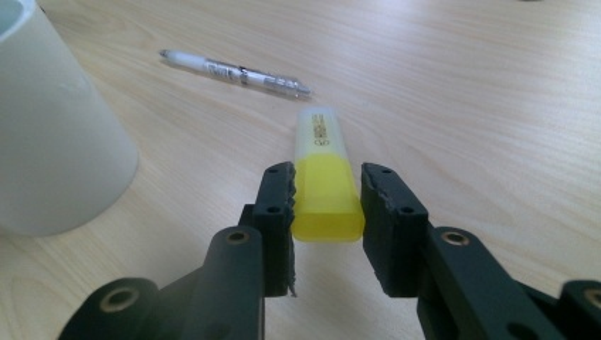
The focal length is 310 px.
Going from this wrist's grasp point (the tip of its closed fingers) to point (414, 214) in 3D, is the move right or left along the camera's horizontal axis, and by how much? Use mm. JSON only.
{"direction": "right", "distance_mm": 18}

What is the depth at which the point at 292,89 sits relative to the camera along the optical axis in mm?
224

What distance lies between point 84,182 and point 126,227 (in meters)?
0.03

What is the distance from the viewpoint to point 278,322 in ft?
0.44

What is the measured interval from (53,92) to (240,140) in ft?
0.33

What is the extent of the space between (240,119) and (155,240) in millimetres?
97

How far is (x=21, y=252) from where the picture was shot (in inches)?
6.45

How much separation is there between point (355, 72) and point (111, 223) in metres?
0.20

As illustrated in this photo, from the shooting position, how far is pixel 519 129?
0.634ft

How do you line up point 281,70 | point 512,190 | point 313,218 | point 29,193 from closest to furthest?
1. point 313,218
2. point 29,193
3. point 512,190
4. point 281,70

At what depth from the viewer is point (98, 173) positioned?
165 millimetres

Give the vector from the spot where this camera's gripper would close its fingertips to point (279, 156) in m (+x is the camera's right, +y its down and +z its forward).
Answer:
(-0.021, -0.015, 0.081)

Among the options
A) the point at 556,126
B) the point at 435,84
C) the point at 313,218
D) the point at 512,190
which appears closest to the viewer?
the point at 313,218

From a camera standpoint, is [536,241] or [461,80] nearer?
[536,241]

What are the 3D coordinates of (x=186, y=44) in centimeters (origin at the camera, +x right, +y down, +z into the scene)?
(-10.7, -11.8, 28.9)

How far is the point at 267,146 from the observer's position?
20.0cm

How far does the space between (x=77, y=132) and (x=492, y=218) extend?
0.21m

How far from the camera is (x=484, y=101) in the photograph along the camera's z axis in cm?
21.2

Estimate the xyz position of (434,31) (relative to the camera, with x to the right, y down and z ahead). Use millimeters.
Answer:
(119, -122, 272)

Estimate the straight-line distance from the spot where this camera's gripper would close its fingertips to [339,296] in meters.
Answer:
0.06

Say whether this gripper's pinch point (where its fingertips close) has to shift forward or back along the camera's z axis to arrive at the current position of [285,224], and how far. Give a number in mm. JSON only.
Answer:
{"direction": "back", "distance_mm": 37}

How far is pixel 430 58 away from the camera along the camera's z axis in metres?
0.25

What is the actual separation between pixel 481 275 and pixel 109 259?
0.17 m

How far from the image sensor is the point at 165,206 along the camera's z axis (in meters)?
0.18

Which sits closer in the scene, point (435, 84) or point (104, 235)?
point (104, 235)

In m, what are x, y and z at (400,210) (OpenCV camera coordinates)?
(0.024, 0.010, 0.073)
